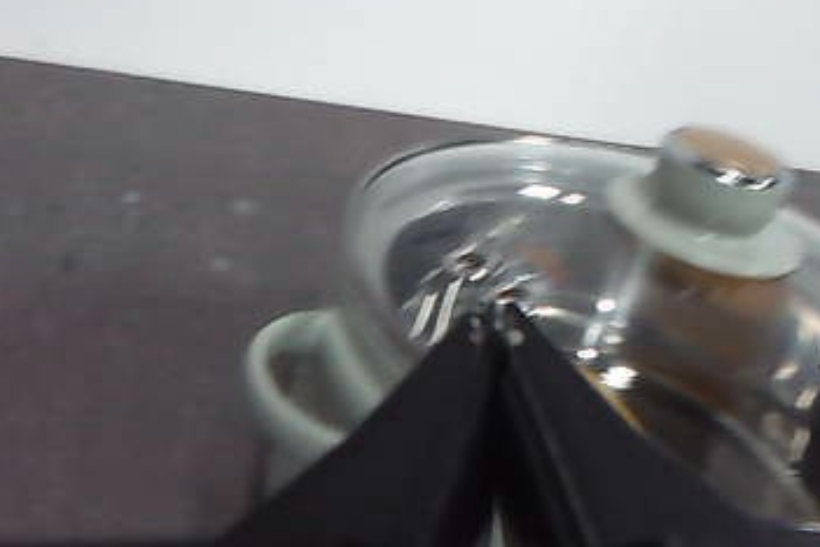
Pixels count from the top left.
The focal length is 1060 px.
**Question:** Tell me the sideways distance I'd have to cover to line up with the lid at [676, 344]. Measure in cm.
**Answer:** 6.6 cm to the right

**Question:** Find the distance between the lid at [676, 344] and the camera. Measure in cm.
**Answer:** 38.6 cm

**Question:** To aim straight at the lid at [676, 344], how far up or down in the tool frame should the gripper travel? Measure in cm.
**Answer:** 13.9 cm down

